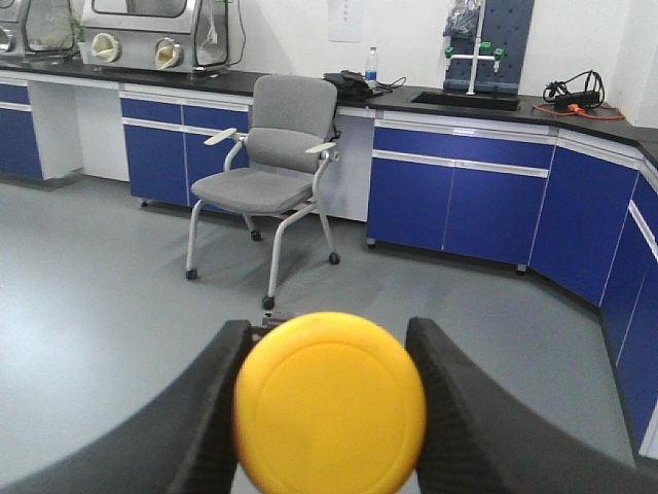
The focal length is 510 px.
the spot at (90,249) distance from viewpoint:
2.49 m.
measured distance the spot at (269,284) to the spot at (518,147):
1.23 m.
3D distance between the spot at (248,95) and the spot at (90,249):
1.08 m.
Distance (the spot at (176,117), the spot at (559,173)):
1.93 m.
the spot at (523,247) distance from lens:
2.41 m.
